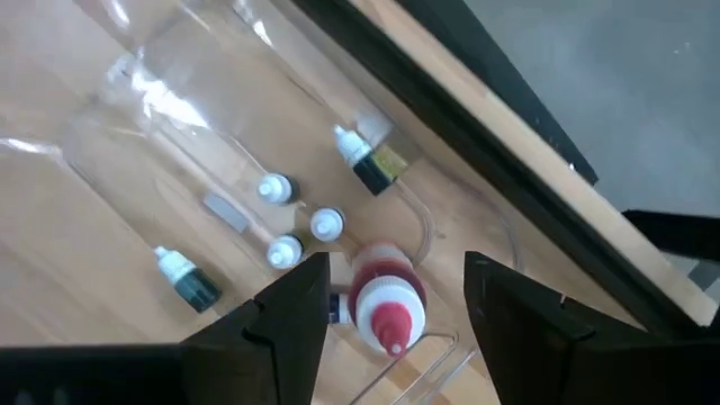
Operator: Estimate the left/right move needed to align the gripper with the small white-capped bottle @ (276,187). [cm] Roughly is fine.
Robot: 6 cm left
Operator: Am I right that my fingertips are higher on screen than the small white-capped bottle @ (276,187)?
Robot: No
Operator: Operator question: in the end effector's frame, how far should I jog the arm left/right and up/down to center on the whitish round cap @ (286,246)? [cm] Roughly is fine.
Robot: 6 cm left, then 4 cm down
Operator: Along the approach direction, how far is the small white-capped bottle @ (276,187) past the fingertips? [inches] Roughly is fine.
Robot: Approx. 4 in
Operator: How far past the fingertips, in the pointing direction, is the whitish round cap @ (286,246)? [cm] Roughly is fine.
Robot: Approx. 8 cm
